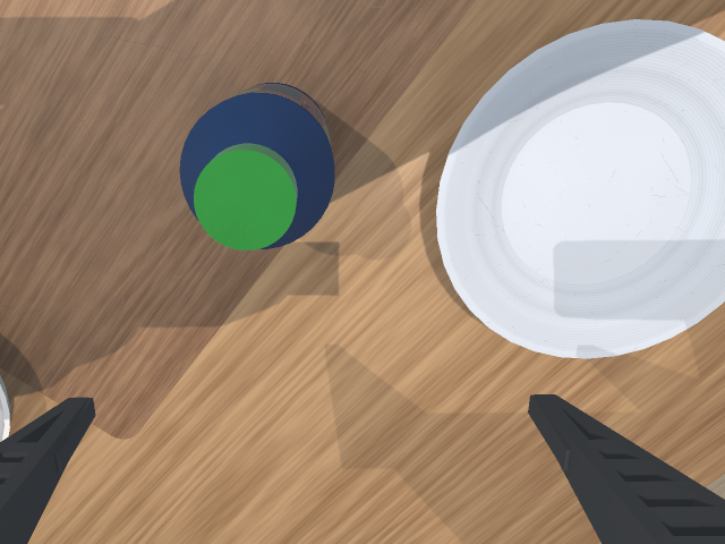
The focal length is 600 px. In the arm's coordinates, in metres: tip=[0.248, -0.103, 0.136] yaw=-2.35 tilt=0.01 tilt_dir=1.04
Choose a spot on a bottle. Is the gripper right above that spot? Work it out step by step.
Bottle: at (253, 170)
Going straight down, the gripper lands at: (312, 217)
Gap right in the image ≈ -0.016 m
Gap up in the image ≈ 0.049 m
Image right, in the arm's axes = (cos(yaw), sin(yaw)) = (cos(-2.35), sin(-2.35)) = (-0.703, -0.711)
Image up, in the arm's axes = (-sin(yaw), cos(yaw)) = (0.711, -0.703)
Move = gap right × image right + gap up × image up = -0.016 × (-0.703, -0.711) + 0.049 × (0.711, -0.703) = (0.046, -0.023) m
Goal = tip + move = (0.248, -0.103) + (0.046, -0.023) = (0.294, -0.126) m
Length of the move = √(0.046² + (-0.023)²) = 0.051 m
Lined up (within 0.02 m)? 0.051 ≥ 0.02, so no
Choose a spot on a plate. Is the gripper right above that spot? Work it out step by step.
Plate: at (612, 189)
Going straight down, the gripper lands at: (312, 217)
Gap right in the image ≈ 0.150 m
Gap up in the image ≈ 0.013 m
Image right, in the arm's axes = (cos(yaw), sin(yaw)) = (cos(-2.35), sin(-2.35)) = (-0.703, -0.711)
Image up, in the arm's axes = (-sin(yaw), cos(yaw)) = (0.711, -0.703)
Move = gap right × image right + gap up × image up = 0.150 × (-0.703, -0.711) + 0.013 × (0.711, -0.703) = (-0.096, -0.116) m
Goal = tip + move = (0.248, -0.103) + (-0.096, -0.116) = (0.152, -0.219) m
Length of the move = √((-0.096)² + (-0.116)²) = 0.151 m
Lined up (within 0.02 m)? 0.151 ≥ 0.02, so no
